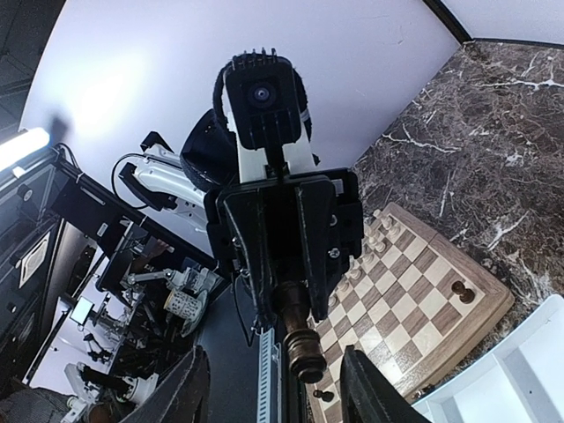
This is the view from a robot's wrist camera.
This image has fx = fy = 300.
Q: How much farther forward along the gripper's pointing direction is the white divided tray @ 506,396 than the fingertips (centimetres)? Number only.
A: 3.3
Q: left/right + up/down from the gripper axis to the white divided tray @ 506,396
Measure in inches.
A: right: 8.5; down: 5.8
